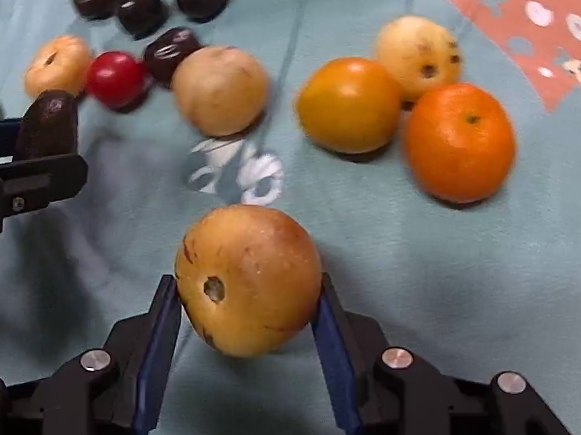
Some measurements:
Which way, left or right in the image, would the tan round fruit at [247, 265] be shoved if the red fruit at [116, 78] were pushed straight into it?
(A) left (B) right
(B) right
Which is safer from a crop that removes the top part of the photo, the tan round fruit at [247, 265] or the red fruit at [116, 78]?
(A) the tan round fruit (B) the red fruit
(A) the tan round fruit
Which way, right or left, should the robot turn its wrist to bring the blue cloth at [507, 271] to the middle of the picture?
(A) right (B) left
(A) right
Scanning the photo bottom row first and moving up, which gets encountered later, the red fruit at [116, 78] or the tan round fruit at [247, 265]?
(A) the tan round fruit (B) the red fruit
(B) the red fruit
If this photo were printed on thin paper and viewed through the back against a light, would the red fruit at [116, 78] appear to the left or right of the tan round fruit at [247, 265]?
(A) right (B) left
(A) right
